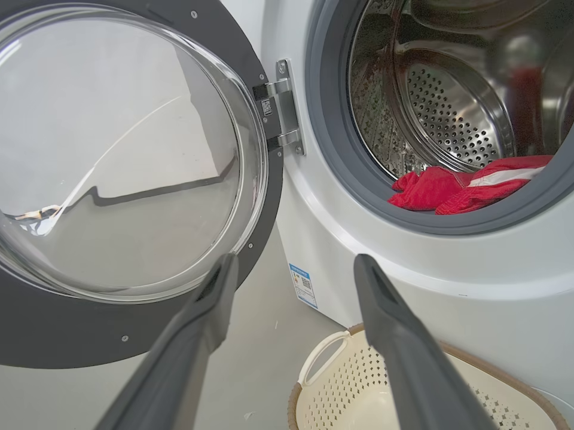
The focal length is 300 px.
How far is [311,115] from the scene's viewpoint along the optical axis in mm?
447

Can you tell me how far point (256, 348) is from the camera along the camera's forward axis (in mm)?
654

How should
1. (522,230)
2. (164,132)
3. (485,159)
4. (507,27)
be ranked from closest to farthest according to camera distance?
(522,230) → (164,132) → (507,27) → (485,159)

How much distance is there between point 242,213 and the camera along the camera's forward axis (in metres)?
0.47

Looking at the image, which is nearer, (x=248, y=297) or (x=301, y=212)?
(x=301, y=212)

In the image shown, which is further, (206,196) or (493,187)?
(206,196)

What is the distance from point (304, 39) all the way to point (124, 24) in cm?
21.6

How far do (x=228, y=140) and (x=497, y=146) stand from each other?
1.770ft

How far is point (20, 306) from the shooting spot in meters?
0.28

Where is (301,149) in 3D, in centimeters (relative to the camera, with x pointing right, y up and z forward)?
(2.2, 10.9, 49.6)

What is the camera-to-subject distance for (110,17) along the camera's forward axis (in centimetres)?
32.6

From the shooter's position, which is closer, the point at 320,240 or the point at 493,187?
the point at 493,187

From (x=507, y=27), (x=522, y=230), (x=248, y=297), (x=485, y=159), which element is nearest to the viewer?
(x=522, y=230)

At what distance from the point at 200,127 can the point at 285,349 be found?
0.49 m

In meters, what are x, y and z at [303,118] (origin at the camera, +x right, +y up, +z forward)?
(0.025, 0.149, 0.467)

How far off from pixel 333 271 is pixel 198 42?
0.42 meters

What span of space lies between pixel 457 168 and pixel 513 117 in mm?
148

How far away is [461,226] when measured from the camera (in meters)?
0.34

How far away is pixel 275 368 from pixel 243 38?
593mm

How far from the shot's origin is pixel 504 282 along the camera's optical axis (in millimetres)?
329

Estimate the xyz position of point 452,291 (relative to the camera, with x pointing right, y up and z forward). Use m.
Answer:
(0.216, -0.099, 0.374)

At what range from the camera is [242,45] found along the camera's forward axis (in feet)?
1.35

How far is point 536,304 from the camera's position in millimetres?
296
